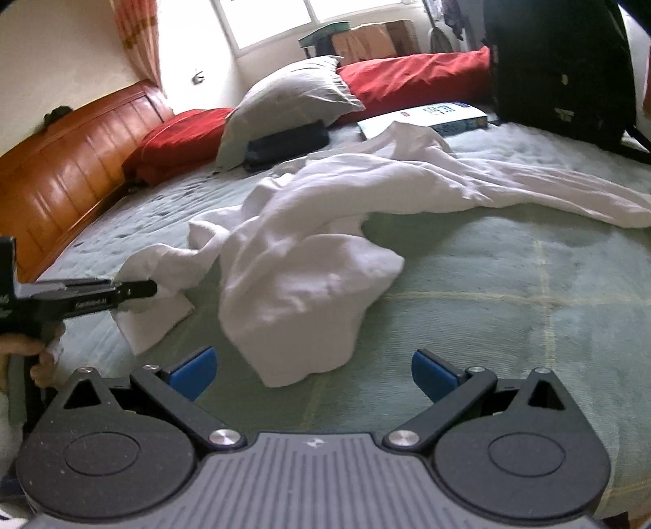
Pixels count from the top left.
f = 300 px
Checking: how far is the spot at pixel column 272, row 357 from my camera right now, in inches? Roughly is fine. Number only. 8
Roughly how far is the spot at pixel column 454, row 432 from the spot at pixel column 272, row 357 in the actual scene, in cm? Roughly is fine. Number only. 15
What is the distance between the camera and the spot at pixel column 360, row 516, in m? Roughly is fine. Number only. 0.04
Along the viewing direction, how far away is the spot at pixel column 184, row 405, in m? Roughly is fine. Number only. 0.07
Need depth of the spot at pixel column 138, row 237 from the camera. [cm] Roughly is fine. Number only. 60
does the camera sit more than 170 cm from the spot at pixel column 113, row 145 No.
